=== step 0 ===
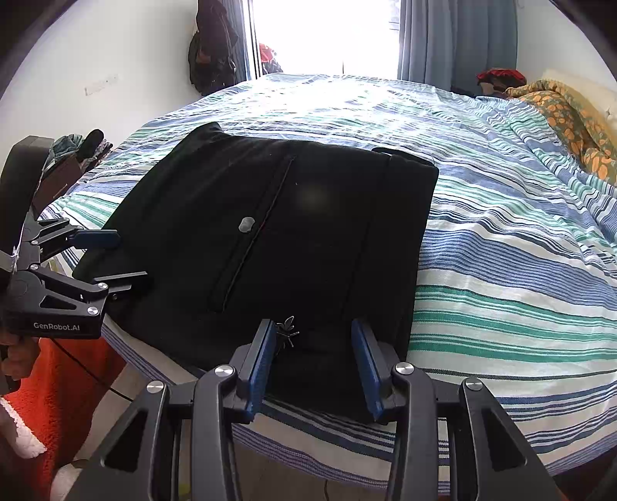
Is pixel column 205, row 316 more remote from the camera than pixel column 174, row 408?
yes
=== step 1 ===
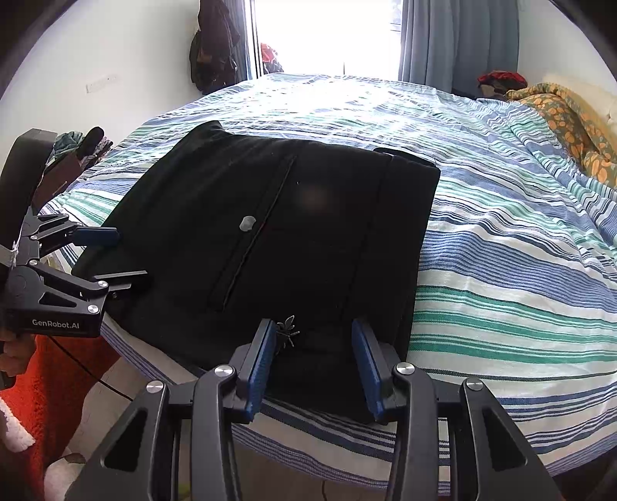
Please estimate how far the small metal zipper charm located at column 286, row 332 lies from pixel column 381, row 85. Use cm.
143.2 cm
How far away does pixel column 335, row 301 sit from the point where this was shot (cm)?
12.3 cm
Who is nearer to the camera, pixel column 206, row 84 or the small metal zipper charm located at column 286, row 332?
the small metal zipper charm located at column 286, row 332
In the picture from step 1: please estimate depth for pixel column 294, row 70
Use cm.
222.0 cm
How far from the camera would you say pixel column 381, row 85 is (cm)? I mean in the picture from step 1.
102.0 cm
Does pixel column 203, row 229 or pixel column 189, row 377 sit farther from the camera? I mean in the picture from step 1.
pixel column 203, row 229
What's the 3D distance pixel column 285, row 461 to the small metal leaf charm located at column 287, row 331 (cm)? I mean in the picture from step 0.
7.5 cm
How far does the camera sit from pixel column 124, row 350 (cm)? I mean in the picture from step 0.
13.0 cm
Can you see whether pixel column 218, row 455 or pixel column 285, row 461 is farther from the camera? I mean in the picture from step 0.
pixel column 285, row 461
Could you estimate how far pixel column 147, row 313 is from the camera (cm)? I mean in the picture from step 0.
14.0 cm
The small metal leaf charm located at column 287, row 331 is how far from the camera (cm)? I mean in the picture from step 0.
12.1 cm
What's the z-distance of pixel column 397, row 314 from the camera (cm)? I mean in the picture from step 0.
11.7 cm
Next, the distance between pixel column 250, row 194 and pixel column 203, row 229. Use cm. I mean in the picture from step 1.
4.4 cm
